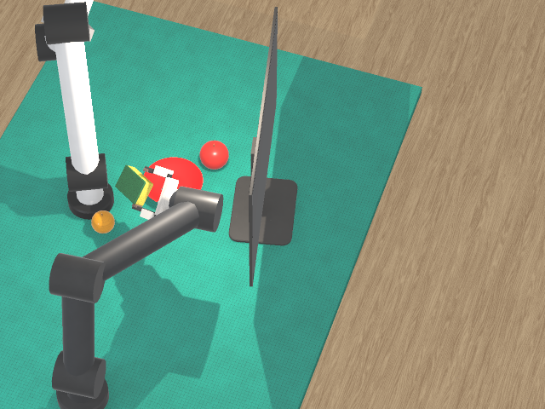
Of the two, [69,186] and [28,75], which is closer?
[69,186]

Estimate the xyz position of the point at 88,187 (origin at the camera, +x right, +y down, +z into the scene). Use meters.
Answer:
(-0.487, -0.046, 4.033)

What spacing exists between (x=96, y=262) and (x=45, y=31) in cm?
57.6

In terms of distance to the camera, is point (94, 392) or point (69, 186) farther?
point (69, 186)

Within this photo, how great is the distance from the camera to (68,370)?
12.006 ft

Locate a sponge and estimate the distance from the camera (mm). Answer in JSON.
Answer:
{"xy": [134, 185], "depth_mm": 3960}

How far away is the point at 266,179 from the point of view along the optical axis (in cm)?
406.9

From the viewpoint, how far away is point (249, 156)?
13.988 ft

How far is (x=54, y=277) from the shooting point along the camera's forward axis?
347.6 centimetres

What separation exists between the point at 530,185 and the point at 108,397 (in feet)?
6.269

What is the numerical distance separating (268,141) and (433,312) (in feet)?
3.444

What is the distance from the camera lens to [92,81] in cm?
442.7

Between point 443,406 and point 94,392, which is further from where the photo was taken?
point 443,406

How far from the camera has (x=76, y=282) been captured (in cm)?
346.9

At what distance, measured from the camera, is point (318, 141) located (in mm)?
4296

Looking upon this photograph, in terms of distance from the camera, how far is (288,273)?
402.6cm

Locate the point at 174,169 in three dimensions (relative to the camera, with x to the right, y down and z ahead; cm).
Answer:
(-26.9, -9.5, 422.0)

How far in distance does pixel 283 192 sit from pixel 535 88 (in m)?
1.534
